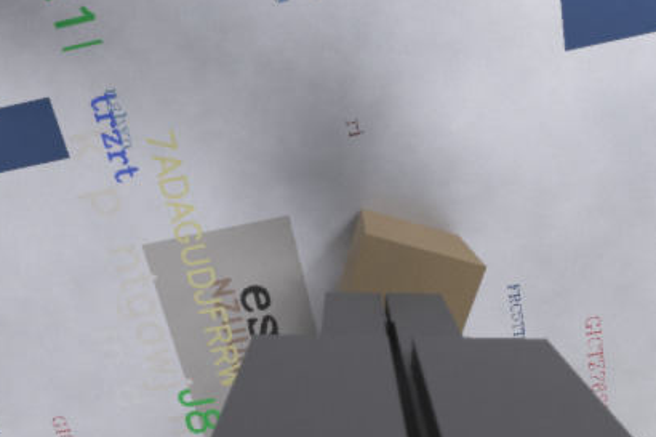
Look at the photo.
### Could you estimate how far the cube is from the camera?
130 millimeters.

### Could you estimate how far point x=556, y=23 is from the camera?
147 millimeters.

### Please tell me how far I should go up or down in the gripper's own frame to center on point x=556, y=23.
Up by 76 millimeters.

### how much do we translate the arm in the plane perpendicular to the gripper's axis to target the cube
Right by 9 millimeters, up by 11 millimeters.

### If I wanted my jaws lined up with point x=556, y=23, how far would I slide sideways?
Right by 55 millimeters.

